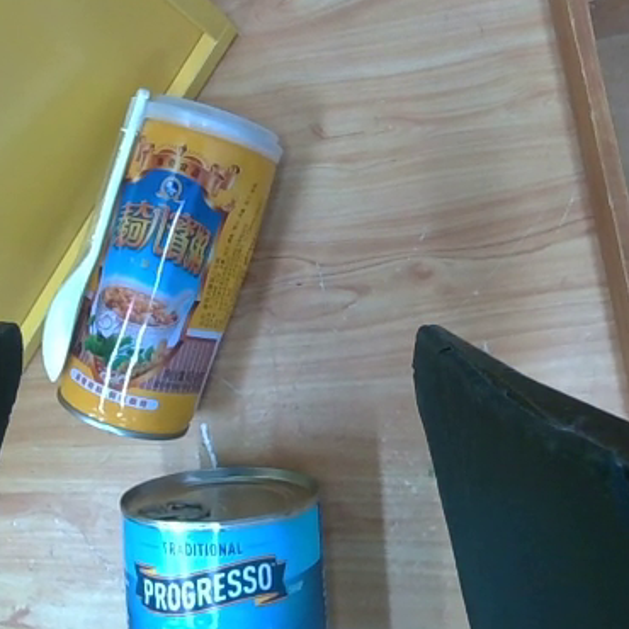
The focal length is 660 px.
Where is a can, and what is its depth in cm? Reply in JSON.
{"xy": [223, 544], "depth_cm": 24.2}
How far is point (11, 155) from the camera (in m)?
0.277
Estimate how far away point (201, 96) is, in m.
0.346
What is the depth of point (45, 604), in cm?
36.4
